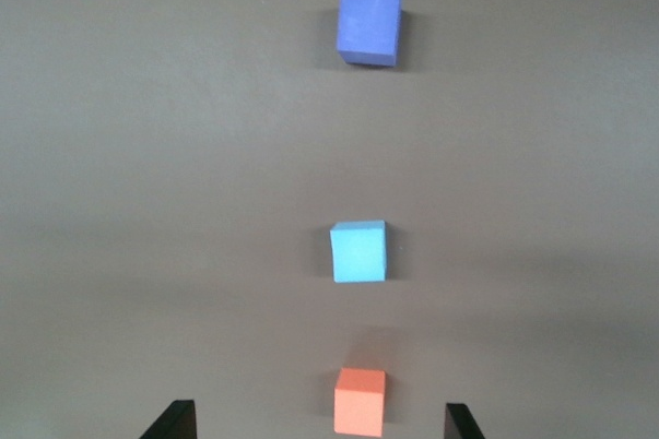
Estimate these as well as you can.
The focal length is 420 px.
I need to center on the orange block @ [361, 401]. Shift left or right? Right
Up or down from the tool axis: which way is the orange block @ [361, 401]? Down
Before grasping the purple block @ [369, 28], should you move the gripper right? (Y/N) Y
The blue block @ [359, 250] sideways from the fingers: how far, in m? Right: 0.021m
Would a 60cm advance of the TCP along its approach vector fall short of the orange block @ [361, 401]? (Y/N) N
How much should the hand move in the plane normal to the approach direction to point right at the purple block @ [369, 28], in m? Right: 0.031m; up: 0.260m
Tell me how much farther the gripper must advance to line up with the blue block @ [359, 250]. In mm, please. 327mm
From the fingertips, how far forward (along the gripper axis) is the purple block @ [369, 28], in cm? 29.3cm
